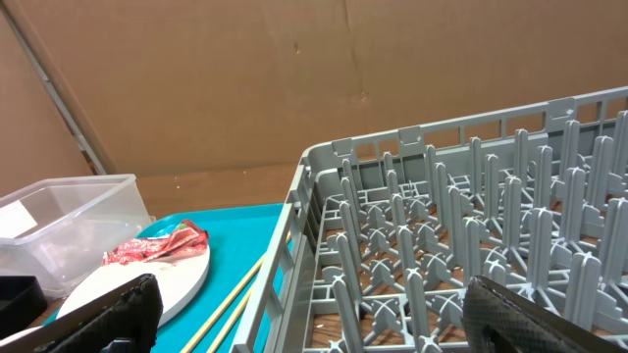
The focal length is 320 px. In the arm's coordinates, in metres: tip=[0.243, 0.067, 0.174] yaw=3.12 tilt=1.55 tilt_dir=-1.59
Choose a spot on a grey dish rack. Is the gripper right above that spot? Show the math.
Grey dish rack: at (454, 191)
Going straight down, the gripper lands: below the picture
Error right in the picture ≈ 0.113 m
Error up in the picture ≈ 0.192 m
Picture right, in the arm's axes = (cos(yaw), sin(yaw)) = (cos(3.12), sin(3.12)) = (-1.000, 0.022)
Picture up, in the arm's axes = (-sin(yaw), cos(yaw)) = (-0.022, -1.000)
Move = error right × picture right + error up × picture up = 0.113 × (-1.000, 0.022) + 0.192 × (-0.022, -1.000) = (-0.117, -0.190) m
New position = tip + move = (0.243, 0.067) + (-0.117, -0.190) = (0.126, -0.123) m
Distance to move = √((-0.117)² + (-0.190)²) = 0.223 m
Lined up (within 0.02 m)? 0.223 ≥ 0.02, so no
